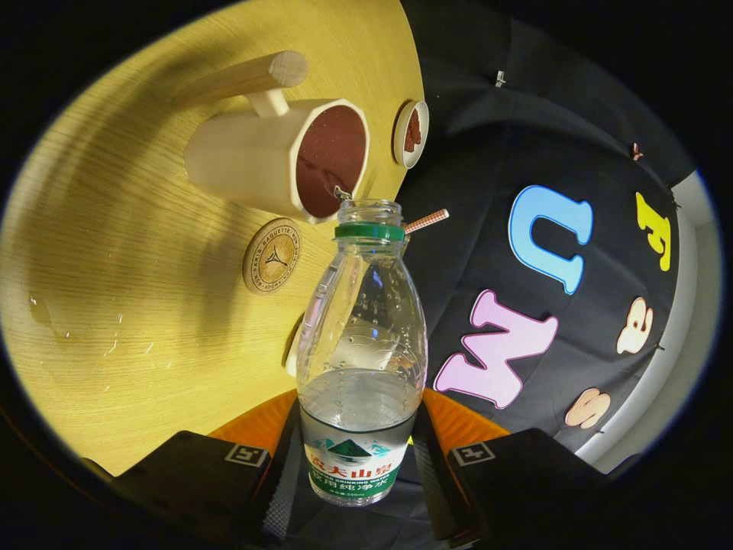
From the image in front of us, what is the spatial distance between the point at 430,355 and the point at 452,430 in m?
0.61

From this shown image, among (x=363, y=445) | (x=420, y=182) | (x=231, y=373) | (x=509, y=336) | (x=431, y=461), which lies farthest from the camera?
(x=420, y=182)

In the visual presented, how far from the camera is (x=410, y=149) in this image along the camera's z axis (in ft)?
1.81

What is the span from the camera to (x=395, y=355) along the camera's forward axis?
9.4 centimetres

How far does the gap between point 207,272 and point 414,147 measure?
598mm

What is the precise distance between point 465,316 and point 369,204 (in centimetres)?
61.9

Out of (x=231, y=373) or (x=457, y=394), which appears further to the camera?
(x=457, y=394)

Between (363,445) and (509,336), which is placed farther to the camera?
(509,336)

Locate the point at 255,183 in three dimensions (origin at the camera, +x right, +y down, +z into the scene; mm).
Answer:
(-49, -48, 98)

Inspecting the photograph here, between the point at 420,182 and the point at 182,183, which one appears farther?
the point at 420,182

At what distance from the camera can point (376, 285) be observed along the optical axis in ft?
0.32

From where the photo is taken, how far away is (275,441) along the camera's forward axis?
0.07 meters

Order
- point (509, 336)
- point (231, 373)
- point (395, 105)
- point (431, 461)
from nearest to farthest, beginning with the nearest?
point (431, 461) → point (231, 373) → point (395, 105) → point (509, 336)

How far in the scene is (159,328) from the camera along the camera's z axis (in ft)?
0.47

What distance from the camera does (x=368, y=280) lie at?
99mm

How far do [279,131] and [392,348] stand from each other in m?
0.11

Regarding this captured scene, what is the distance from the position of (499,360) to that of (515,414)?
24.6 cm

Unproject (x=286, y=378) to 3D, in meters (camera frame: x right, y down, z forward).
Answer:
(-0.146, 0.217, 0.407)

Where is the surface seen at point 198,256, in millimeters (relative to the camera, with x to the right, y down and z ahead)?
(-134, -19, 167)

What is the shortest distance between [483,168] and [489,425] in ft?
2.62

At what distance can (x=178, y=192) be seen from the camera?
12.6 cm

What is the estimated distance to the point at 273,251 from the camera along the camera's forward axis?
256 millimetres

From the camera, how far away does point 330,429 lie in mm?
89
